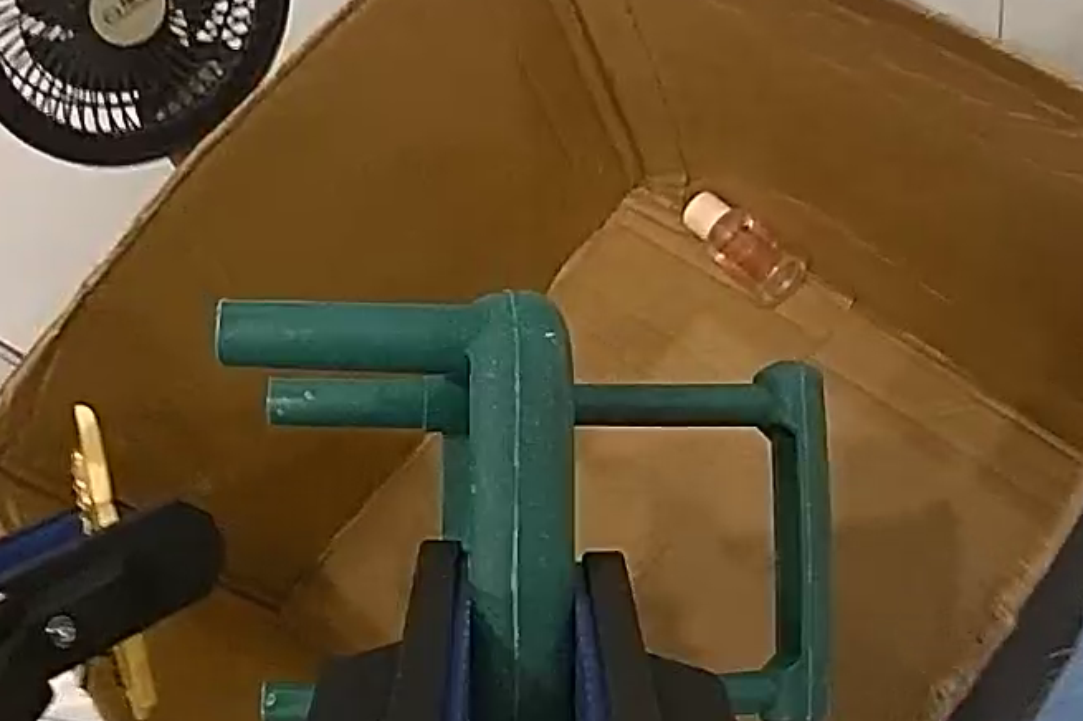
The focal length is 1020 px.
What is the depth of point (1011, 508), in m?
0.368
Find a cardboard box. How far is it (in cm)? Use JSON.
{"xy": [571, 58], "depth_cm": 42.0}
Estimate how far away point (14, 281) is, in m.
1.194
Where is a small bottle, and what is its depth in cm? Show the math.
Pixel: (754, 260)
Endpoints: (690, 200), (792, 292)
Span in the image = √((792 − 690)² + (292 − 200)²) = 137 px
Real span ≈ 6.3 cm
Depth = focal length × real span / span in the image = 1020 × 6.3 / 137 = 46.9 cm
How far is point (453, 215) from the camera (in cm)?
42.0
